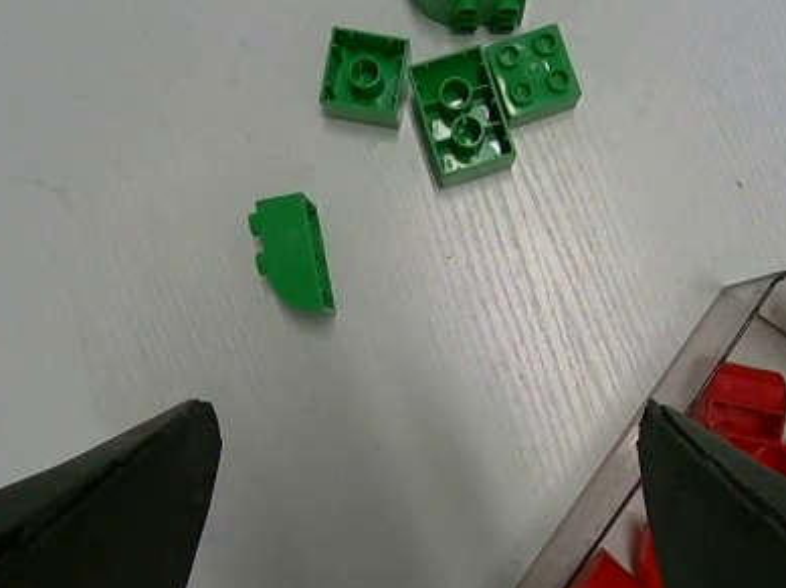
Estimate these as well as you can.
measured fingertip distance to the green brick at (530, 67)	22 centimeters
